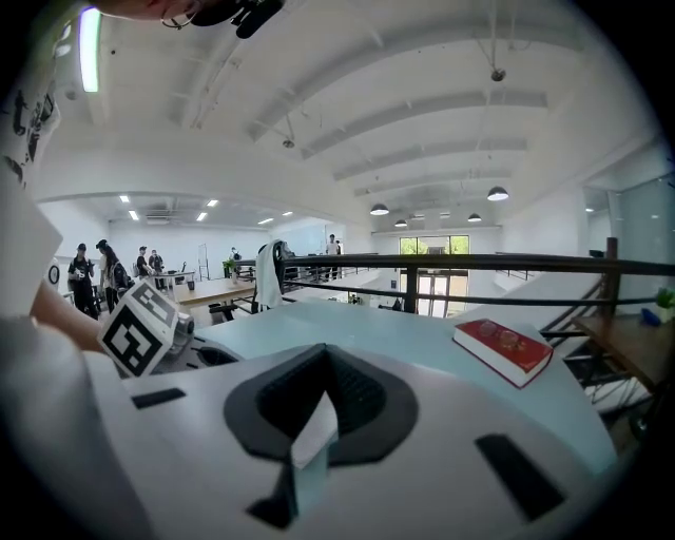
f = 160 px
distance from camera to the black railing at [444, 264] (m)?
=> The black railing at [444, 264] is at a depth of 0.74 m.
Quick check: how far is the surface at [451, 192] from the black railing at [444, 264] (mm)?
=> Going straight from the surface at [451, 192] to the black railing at [444, 264] covers 6036 mm.
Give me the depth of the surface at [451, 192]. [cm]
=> The distance from the camera to the surface at [451, 192] is 464 cm.
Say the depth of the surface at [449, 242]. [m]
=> The surface at [449, 242] sits 5.25 m from the camera.
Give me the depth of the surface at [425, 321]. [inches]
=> The surface at [425, 321] sits 24 in from the camera.
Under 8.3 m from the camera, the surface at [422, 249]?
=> Yes
